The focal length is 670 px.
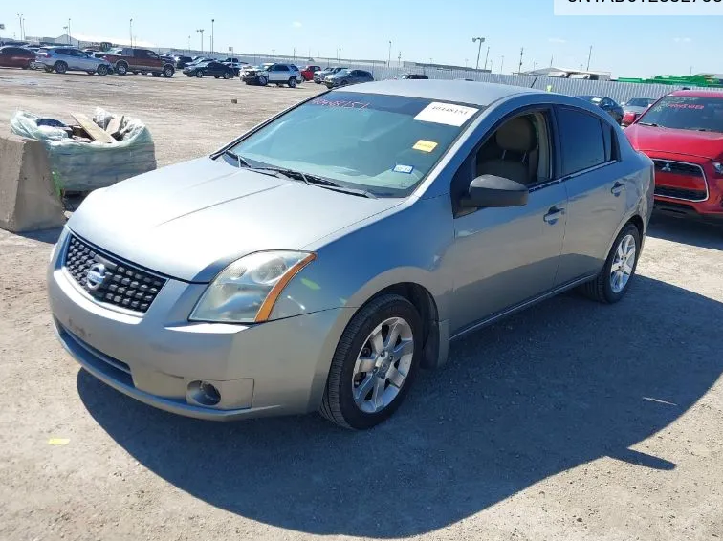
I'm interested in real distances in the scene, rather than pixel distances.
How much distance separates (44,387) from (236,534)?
163 centimetres

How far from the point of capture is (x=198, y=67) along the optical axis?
5110 centimetres

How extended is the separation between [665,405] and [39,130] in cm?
678

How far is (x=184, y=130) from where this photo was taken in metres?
15.7

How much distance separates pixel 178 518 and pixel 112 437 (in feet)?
2.37

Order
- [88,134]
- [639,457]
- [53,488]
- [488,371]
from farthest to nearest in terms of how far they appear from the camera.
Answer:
[88,134], [488,371], [639,457], [53,488]

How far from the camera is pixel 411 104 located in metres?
4.35

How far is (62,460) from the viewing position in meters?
3.11

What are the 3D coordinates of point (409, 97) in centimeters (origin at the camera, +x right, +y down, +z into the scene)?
(32, -115, 445)

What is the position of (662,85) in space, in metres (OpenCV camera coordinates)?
(18.78, -11.55, 41.46)

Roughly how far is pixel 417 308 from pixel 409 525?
1.25m

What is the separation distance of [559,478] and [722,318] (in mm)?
3243

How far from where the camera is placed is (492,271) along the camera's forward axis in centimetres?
404

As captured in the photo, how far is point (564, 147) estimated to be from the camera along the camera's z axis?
4.71 m

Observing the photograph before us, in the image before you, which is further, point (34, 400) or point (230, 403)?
point (34, 400)

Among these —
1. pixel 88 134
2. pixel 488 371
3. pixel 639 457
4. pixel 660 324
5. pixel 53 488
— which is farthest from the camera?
pixel 88 134

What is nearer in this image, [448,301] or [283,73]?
[448,301]

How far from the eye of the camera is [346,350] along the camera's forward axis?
3.20 meters

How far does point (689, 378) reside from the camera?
445 centimetres

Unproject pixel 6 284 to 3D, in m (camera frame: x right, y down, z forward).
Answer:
(-2.72, 0.11, 5.17)

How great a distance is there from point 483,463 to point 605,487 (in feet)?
1.93

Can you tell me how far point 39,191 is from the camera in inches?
256

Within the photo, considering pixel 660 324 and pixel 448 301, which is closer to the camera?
pixel 448 301
